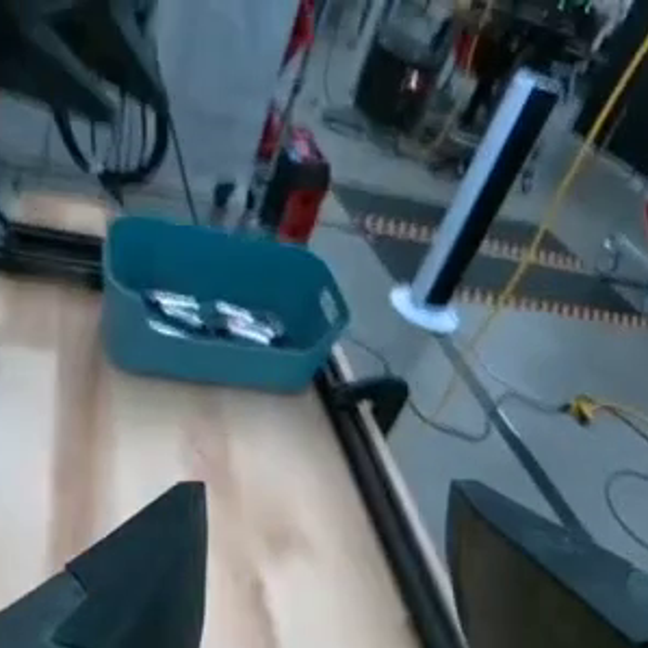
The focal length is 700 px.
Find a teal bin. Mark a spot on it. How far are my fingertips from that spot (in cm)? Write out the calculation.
Where the fingertips would meet: at (323, 514), depth ≈ 10.9 cm
Teal bin: at (209, 263), depth ≈ 64.7 cm
Ahead = object depth − fingertip depth = 64.7 − 10.9 = 53.8 cm
Right of the fingertips ≈ -5.3 cm
Down from the fingertips ≈ -14.0 cm
Total distance = √(ahead² + right² + down²) = √(53.8² + (-5.3)² + (-14.0)²) = 55.8 cm
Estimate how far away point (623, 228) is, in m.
4.052
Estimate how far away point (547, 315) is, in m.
3.209
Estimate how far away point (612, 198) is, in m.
4.338
